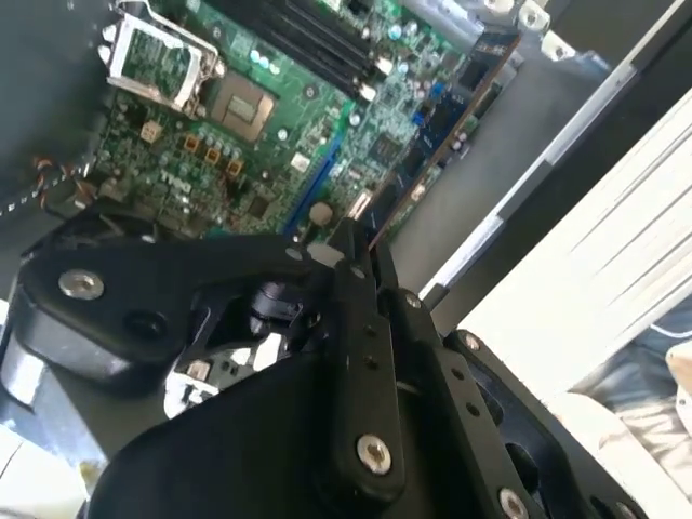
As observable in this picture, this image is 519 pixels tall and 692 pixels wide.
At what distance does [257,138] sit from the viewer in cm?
33.7

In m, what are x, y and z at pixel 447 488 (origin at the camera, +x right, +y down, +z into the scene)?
(0.016, 0.037, 0.069)

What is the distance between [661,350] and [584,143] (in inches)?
36.22

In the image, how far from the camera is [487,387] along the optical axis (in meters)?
0.104

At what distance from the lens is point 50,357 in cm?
6.7

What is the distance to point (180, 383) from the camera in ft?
0.840

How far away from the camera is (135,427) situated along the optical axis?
2.55 inches

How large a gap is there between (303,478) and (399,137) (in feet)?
1.000

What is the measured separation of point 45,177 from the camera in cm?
29.5

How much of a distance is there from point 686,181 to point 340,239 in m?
0.364

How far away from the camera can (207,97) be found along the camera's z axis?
1.053 ft

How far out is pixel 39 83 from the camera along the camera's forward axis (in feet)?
0.791

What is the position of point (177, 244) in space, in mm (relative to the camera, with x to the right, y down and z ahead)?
(-36, -3, 92)

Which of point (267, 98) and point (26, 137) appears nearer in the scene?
point (26, 137)

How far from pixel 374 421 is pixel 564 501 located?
1.65 inches

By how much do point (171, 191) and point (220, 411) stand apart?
332 mm

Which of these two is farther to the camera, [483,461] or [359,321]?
[359,321]

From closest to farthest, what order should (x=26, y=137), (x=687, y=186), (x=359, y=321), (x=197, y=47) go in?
(x=359, y=321) < (x=26, y=137) < (x=197, y=47) < (x=687, y=186)

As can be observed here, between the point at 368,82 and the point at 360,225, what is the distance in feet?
0.616

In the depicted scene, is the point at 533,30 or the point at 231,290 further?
the point at 533,30

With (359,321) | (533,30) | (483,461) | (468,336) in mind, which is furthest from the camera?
(533,30)

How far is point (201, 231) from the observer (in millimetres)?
376

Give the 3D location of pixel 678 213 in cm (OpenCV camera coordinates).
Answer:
(29.5, -4.0, 37.4)
